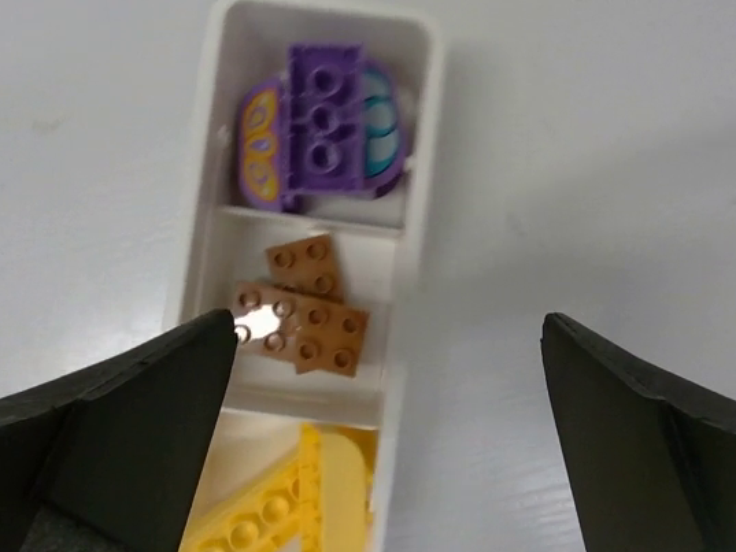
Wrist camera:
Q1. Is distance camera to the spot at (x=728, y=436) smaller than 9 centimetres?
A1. Yes

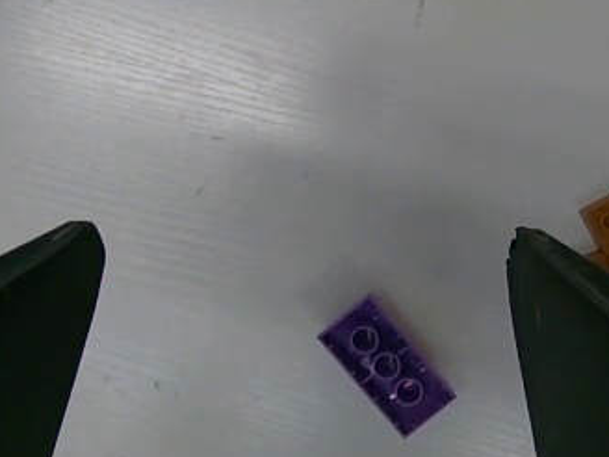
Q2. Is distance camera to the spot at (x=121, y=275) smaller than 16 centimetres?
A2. No

